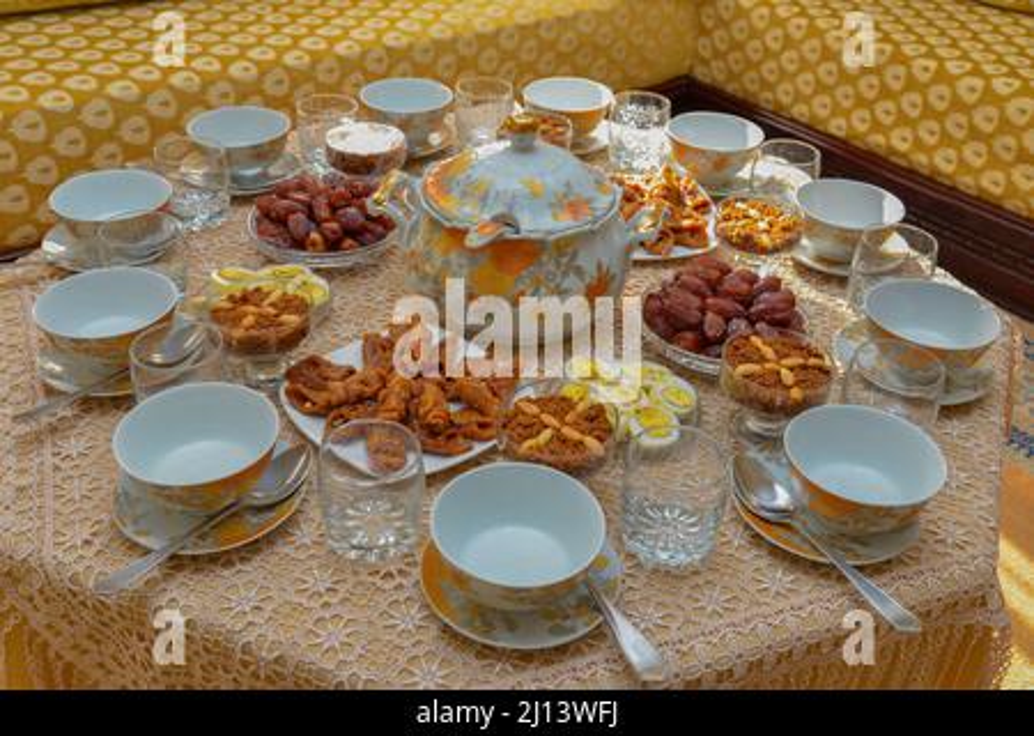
The white ceramic bowl at 518,532: how wide? No need to be exact.

Width-wise, the white ceramic bowl at 518,532 comes in at 12 cm.

So how long's the tureen lid? No need to be exact.

The true length of the tureen lid, not its pixel size, is 16 cm.

